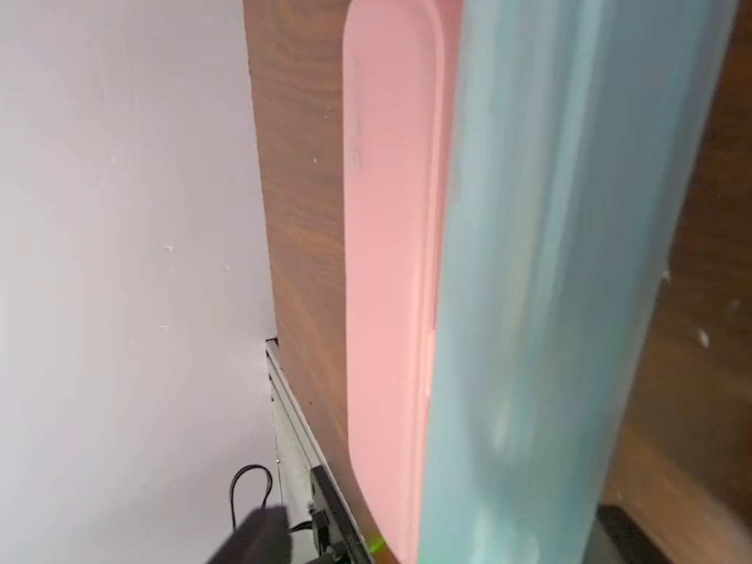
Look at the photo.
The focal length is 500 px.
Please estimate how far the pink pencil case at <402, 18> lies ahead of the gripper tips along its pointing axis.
9.5 cm.
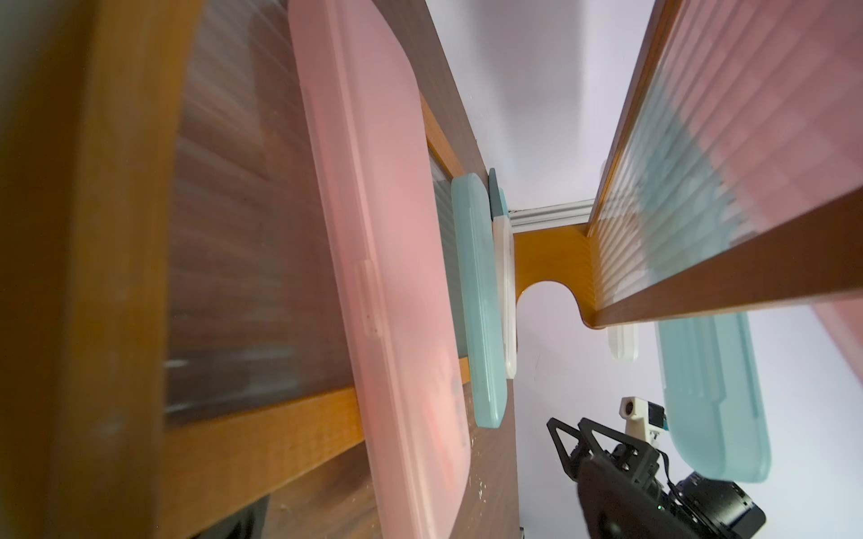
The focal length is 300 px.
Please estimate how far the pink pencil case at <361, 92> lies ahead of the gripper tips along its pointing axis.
7.2 cm.
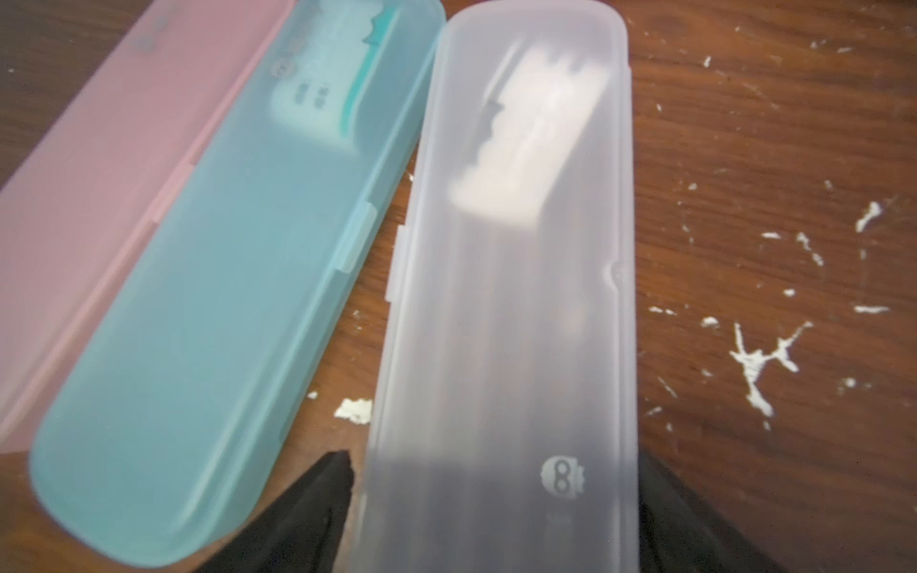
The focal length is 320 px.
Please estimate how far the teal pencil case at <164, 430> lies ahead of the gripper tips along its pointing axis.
1.4 cm.
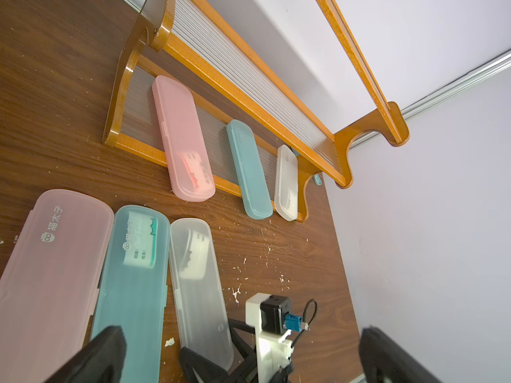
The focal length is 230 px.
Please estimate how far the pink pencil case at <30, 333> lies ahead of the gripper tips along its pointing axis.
7.0 cm.
